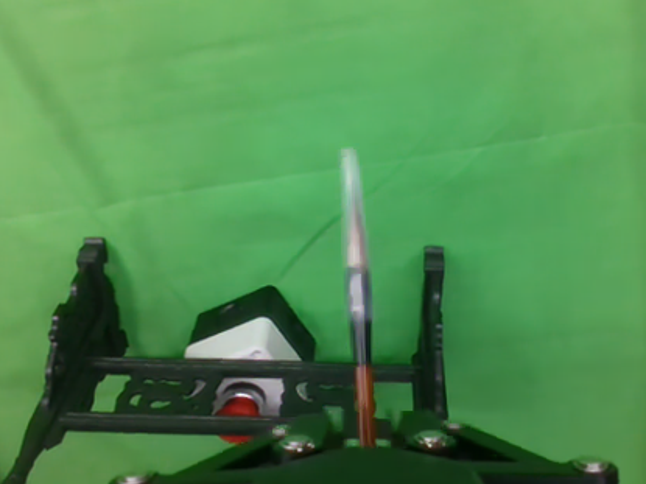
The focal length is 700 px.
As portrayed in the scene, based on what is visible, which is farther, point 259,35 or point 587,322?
point 587,322

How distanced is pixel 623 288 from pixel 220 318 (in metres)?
0.303

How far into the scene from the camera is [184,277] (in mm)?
534

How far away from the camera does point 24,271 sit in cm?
53.7

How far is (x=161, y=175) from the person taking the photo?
0.483m

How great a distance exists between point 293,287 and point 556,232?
0.198m

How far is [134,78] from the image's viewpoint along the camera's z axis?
44.4cm

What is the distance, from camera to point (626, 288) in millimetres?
515

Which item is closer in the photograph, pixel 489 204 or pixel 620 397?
pixel 489 204

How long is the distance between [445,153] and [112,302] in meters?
0.270

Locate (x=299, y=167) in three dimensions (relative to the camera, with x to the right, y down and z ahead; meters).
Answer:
(-0.016, -0.050, 0.473)

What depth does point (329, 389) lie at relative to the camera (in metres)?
0.476

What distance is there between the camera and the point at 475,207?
1.587ft

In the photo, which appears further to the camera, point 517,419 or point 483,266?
point 517,419

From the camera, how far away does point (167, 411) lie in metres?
0.454

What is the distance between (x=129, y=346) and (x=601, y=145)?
387mm

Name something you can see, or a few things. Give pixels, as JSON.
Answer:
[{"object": "thin brush", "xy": [355, 293]}]

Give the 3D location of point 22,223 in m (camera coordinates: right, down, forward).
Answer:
(-0.209, -0.013, 0.512)
